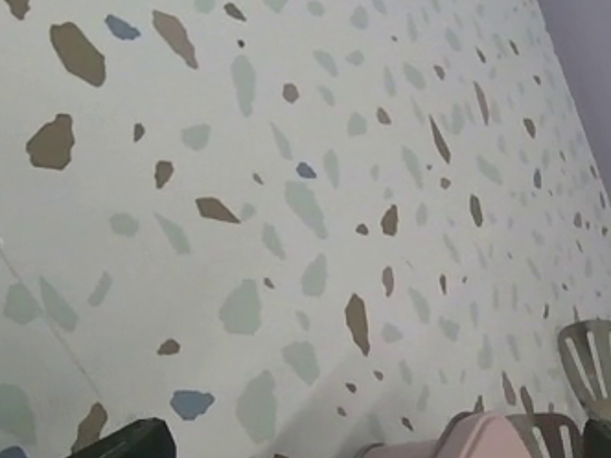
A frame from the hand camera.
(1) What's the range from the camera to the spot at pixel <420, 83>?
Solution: around 15.1 inches
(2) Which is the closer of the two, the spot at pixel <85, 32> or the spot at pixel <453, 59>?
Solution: the spot at pixel <85, 32>
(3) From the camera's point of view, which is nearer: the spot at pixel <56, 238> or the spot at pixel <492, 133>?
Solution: the spot at pixel <56, 238>
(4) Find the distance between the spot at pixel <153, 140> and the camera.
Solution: around 9.2 inches
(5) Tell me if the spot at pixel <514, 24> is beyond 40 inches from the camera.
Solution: no
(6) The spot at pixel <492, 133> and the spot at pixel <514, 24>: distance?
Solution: around 4.8 inches
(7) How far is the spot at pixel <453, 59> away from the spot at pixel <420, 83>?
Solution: around 2.1 inches
